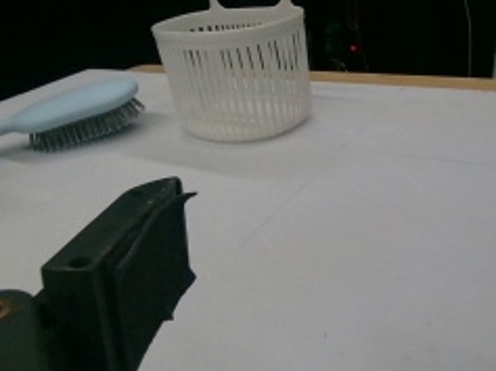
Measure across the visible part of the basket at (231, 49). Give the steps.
Actual span ≈ 11.7 cm
Opposite edges: (166, 70), (302, 28)
Span in pixels = √((302 − 166)² + (70 − 28)²) = 142 px
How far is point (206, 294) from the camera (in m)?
0.229
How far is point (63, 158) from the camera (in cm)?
40.5
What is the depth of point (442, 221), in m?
0.262
